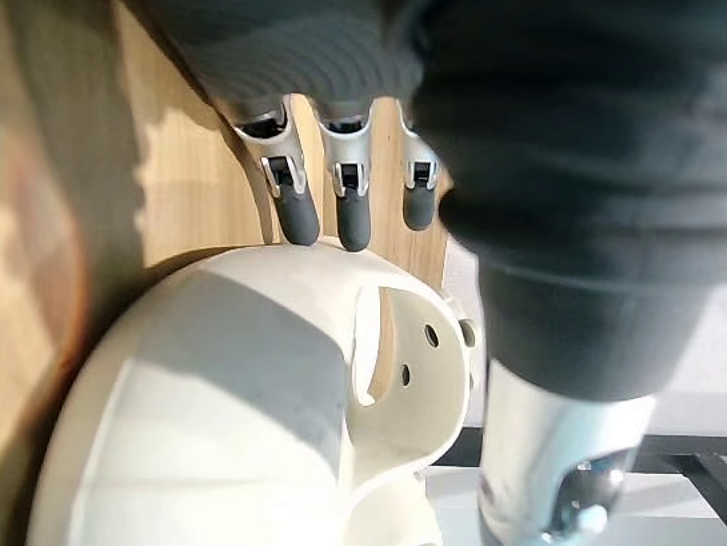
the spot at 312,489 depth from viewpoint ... 8.4 cm
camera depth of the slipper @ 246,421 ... 8.3 cm
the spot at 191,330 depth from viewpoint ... 8.9 cm
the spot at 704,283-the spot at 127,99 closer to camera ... the spot at 704,283
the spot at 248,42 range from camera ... 6.6 cm
